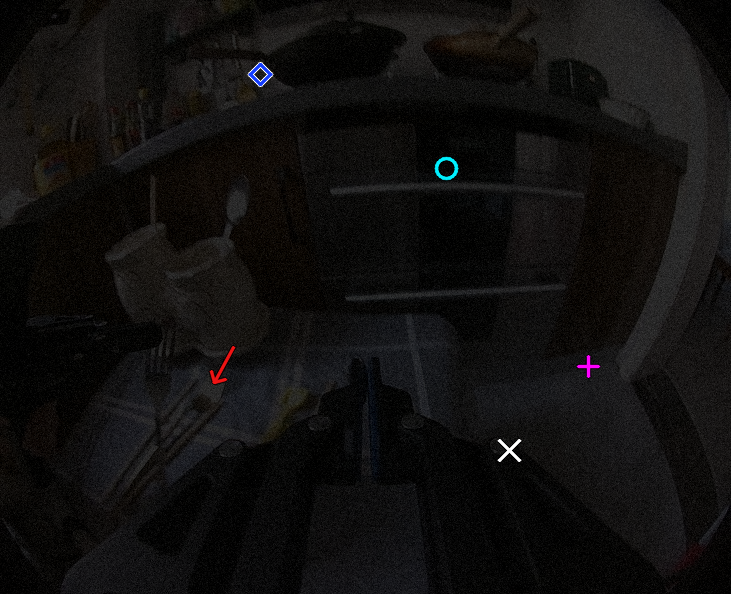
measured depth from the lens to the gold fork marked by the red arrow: 27 centimeters
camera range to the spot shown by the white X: 6 centimeters
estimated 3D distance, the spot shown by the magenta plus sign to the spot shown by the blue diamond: 161 centimeters
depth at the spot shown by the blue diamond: 74 centimeters
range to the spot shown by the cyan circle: 45 centimeters
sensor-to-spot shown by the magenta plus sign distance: 75 centimeters
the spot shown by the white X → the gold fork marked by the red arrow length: 29 centimeters
